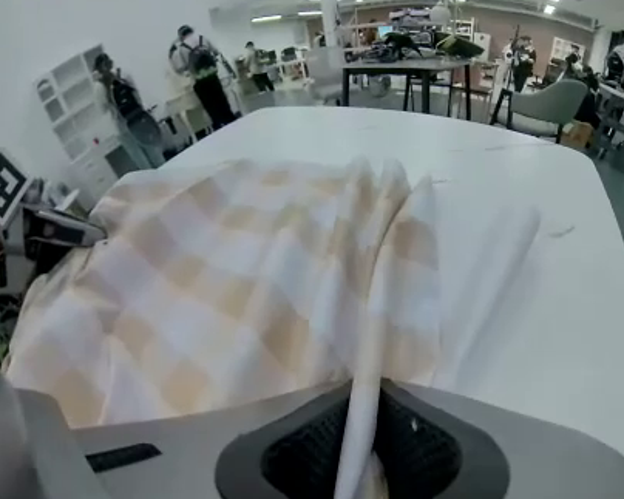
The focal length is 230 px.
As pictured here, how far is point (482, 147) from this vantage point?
23.3 centimetres

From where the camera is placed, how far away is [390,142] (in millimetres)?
283

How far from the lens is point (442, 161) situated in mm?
227

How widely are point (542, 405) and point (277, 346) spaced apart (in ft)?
0.48

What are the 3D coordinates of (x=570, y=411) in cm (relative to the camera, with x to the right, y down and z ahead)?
(12.2, 8.1, 5.2)

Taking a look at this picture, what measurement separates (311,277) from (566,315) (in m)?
0.16

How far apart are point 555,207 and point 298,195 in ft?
0.77

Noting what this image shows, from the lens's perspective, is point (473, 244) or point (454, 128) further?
point (454, 128)

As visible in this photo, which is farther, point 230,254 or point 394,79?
point 394,79

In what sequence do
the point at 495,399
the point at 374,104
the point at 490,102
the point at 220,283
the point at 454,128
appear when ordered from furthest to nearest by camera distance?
the point at 374,104
the point at 490,102
the point at 454,128
the point at 220,283
the point at 495,399

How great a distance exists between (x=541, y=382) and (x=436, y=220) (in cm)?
11.8

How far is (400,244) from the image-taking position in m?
0.13

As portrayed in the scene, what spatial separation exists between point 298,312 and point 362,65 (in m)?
1.51

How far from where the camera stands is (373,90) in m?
3.06

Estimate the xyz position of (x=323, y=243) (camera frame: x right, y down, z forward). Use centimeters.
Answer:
(0.7, -0.4, 15.5)

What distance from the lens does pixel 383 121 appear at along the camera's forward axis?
345 millimetres

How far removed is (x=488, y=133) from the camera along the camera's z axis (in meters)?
0.26

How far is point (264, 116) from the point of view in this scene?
0.51m

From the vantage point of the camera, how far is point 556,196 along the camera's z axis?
146mm

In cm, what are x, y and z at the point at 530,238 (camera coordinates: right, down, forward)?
(16.3, -1.2, 12.7)

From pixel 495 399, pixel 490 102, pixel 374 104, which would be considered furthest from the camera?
pixel 374 104

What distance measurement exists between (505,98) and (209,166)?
159.0 cm

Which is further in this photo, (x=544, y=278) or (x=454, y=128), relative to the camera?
(x=454, y=128)
